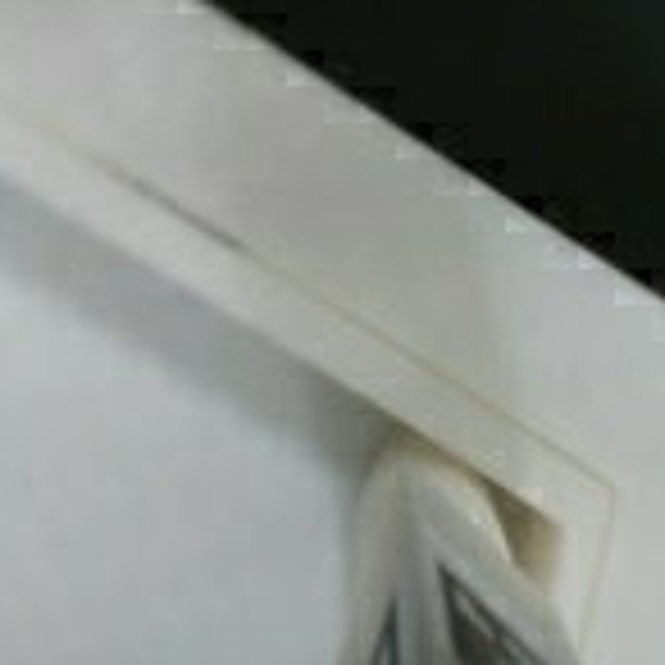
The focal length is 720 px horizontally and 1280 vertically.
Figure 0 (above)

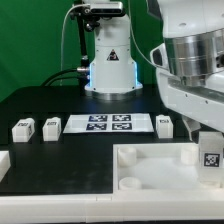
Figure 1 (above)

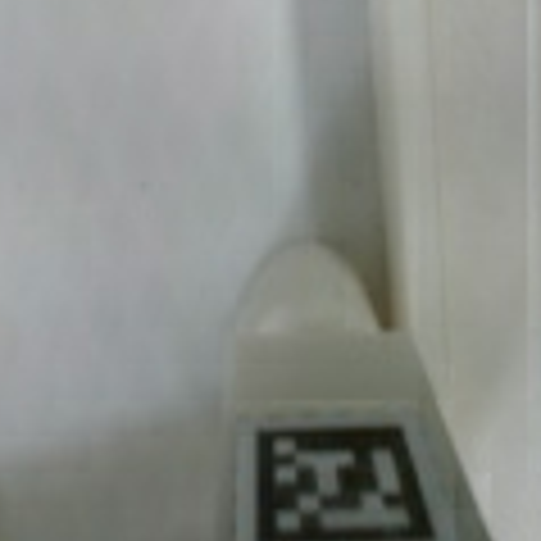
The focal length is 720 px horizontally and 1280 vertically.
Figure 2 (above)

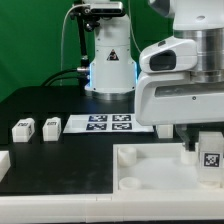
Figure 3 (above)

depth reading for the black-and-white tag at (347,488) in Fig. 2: 0.088 meters
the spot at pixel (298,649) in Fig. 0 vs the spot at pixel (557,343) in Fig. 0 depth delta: 0.033 meters
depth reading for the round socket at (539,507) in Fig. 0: 0.126 meters
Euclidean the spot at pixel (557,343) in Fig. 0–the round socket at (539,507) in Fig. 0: 0.017 meters
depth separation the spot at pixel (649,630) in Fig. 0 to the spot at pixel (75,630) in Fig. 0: 0.034 meters
